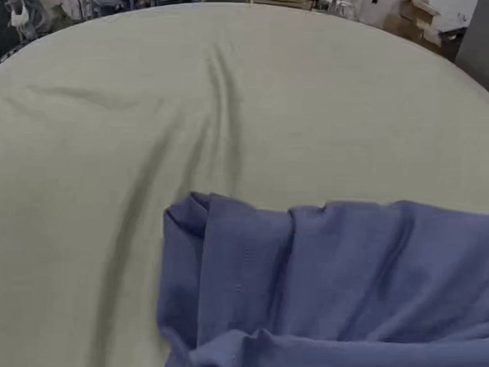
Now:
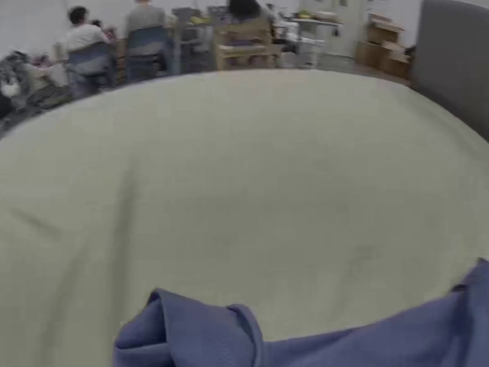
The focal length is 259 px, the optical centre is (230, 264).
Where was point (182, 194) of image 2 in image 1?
[294, 86]
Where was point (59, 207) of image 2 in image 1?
[118, 82]
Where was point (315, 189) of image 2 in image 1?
[425, 120]
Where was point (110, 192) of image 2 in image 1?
[194, 71]
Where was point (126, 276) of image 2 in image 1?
[253, 149]
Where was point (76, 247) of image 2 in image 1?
[158, 115]
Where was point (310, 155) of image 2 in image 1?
[406, 90]
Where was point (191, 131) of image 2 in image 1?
[273, 40]
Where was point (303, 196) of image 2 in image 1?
[418, 122]
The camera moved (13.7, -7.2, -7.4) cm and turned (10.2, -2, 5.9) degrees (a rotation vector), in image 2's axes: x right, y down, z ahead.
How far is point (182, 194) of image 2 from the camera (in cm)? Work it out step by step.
In image 1: (294, 86)
Lens distortion: too large to triangulate
Depth by eye ~ 36.6 cm
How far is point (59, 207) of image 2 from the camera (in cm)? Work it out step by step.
In image 1: (118, 82)
Lens distortion: too large to triangulate
Depth by eye ~ 37.7 cm
